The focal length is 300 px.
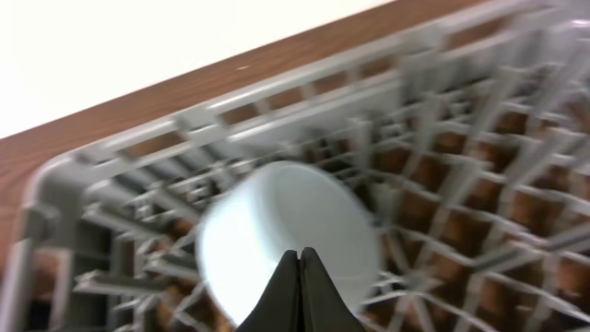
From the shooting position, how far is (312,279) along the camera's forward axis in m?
0.073

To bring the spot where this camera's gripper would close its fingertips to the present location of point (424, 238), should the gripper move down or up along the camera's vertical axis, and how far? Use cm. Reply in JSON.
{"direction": "down", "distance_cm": 2.2}

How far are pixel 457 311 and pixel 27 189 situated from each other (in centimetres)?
49.3

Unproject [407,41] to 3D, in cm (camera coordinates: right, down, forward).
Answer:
(8.8, -9.4, 22.6)

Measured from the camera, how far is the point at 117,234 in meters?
0.301

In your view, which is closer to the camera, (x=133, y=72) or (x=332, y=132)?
(x=332, y=132)

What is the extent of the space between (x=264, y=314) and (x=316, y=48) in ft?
1.170

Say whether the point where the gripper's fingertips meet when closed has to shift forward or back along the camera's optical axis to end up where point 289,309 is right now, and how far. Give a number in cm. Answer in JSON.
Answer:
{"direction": "back", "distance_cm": 3.2}

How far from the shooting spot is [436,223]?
24.0cm

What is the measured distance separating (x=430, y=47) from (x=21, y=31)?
0.403 metres

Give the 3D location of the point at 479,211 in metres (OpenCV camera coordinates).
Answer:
(0.148, 0.037, 0.234)

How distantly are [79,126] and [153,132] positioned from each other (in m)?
0.242

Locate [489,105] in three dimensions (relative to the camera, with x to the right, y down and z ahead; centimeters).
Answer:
(15.4, -4.6, 23.1)

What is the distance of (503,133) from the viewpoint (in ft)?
0.836

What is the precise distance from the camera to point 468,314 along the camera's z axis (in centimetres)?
20.4

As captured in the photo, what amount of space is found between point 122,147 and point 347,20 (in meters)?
0.299

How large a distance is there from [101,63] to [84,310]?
277 millimetres

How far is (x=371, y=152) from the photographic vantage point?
11.06 inches

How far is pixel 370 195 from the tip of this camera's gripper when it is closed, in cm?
17.9

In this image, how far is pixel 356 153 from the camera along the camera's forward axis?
252 millimetres

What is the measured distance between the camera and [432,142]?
0.908 feet

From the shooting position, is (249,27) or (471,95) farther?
(249,27)

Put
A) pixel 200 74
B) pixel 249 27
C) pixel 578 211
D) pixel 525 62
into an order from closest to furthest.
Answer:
pixel 578 211
pixel 525 62
pixel 249 27
pixel 200 74

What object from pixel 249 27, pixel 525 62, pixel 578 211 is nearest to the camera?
pixel 578 211

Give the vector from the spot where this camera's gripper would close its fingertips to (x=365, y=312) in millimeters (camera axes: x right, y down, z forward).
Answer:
(55, 76, 129)

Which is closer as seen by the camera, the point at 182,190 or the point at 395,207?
the point at 395,207

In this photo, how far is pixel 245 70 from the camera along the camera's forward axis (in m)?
0.381
